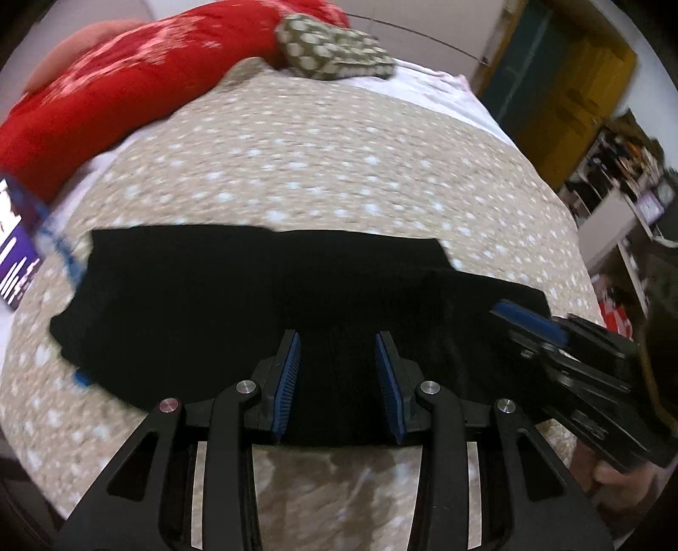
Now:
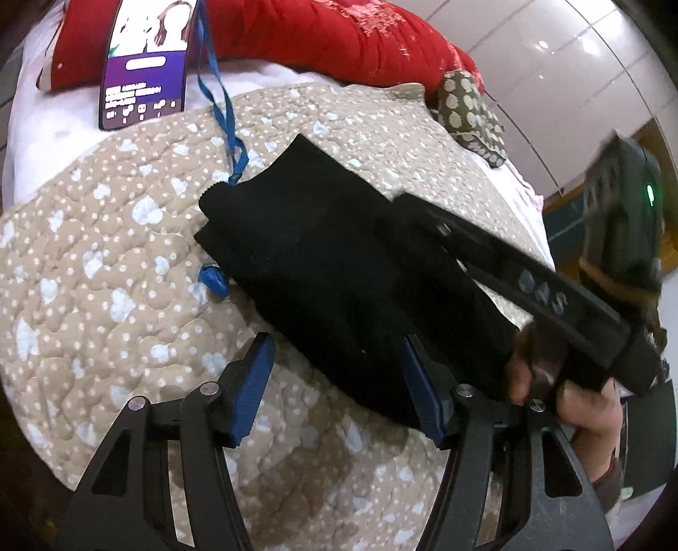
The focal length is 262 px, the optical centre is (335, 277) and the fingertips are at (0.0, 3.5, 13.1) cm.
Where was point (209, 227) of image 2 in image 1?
[63, 347]
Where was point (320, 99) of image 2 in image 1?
[128, 162]
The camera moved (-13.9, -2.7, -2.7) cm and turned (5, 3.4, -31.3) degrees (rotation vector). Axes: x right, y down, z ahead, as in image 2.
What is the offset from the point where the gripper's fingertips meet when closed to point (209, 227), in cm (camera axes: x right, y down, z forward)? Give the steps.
Match in image 1: (63, 347)
Lens distortion: too large to triangulate
Estimated depth ≈ 11.8 cm
Right of the camera ≈ -6.3 cm
Down from the camera ≈ -2.5 cm
Offset = (right, down, depth) - fingertips = (-6.3, -2.5, 11.8) - (0.0, 3.5, 13.1) = (-6.3, -6.0, -1.3) cm
Between the fingers? no
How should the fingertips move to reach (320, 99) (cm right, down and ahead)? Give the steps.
Match in image 1: (128, 162)
Lens distortion: too large to triangulate
Estimated depth ≈ 25.0 cm
Right of the camera ≈ -1.8 cm
Down from the camera ≈ -20.4 cm
Offset = (right, down, depth) - fingertips = (-1.8, -20.4, 25.0) - (0.0, 3.5, 13.1) = (-1.8, -23.9, 11.9) cm
Between the fingers? no
